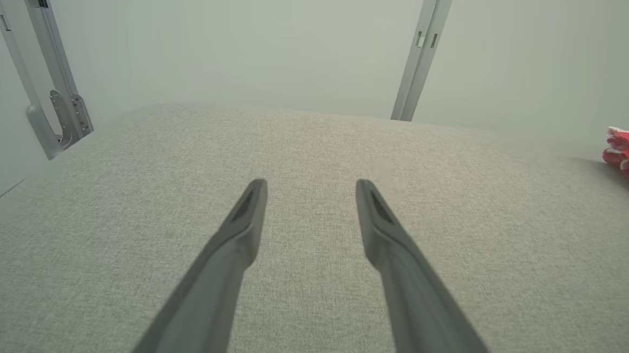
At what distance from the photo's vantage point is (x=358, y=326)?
0.581 feet

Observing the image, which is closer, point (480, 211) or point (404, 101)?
point (480, 211)

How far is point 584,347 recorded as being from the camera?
18.3 centimetres

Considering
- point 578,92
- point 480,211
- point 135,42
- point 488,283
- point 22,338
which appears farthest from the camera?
point 578,92

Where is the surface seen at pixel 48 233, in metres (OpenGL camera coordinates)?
(-0.214, -0.046, -0.195)

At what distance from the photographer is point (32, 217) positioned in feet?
0.673

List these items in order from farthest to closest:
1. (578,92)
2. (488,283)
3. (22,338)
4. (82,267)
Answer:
(578,92) > (488,283) > (82,267) > (22,338)

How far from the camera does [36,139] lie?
1.942ft

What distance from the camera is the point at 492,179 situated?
0.331m

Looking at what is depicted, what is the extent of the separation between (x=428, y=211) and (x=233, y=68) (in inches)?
23.45

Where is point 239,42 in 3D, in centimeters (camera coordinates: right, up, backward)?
(-18.0, 32.6, -62.7)

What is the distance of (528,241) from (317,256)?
20.5 centimetres

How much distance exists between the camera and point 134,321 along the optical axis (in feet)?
0.523

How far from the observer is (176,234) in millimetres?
211

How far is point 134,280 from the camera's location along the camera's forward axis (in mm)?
178

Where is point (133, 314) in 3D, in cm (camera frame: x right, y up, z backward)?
(-11.6, -8.9, -16.2)

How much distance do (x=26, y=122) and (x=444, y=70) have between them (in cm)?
103.8

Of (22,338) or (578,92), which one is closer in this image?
(22,338)

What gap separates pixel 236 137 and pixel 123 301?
224 millimetres

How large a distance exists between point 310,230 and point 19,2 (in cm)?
81.2

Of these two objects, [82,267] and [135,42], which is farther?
[135,42]

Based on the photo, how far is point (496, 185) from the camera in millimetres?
320
